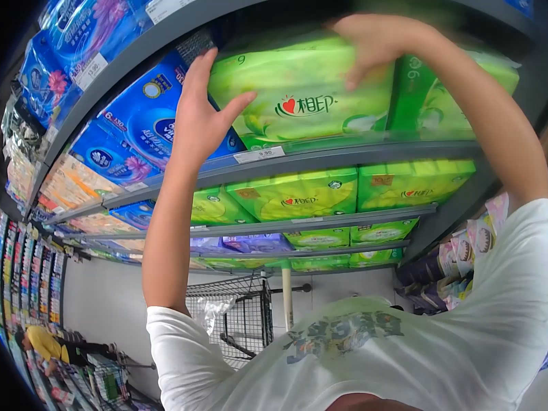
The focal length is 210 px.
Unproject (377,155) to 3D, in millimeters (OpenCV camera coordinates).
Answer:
(214, -107, 397)

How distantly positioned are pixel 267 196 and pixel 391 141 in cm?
33.3

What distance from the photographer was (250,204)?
597 mm

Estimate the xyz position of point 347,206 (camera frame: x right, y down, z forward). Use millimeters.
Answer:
(215, 2, 592)

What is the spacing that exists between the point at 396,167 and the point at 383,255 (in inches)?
33.39

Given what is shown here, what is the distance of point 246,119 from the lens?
317 millimetres

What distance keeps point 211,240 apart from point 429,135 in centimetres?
91.2

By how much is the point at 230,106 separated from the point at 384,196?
45.7 centimetres

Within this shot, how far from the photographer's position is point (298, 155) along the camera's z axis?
40.5 centimetres

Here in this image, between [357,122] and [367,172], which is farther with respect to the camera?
[367,172]

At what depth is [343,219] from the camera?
2.256 ft

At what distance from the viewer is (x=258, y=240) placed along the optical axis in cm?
87.5

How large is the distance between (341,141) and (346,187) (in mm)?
158

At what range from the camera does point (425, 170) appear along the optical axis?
0.384m

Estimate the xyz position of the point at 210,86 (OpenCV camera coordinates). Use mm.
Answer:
(-95, -168, 256)

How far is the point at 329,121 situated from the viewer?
313 mm

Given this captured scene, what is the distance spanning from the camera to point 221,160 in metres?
0.426

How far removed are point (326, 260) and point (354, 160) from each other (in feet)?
2.899

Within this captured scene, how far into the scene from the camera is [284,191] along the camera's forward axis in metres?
0.526
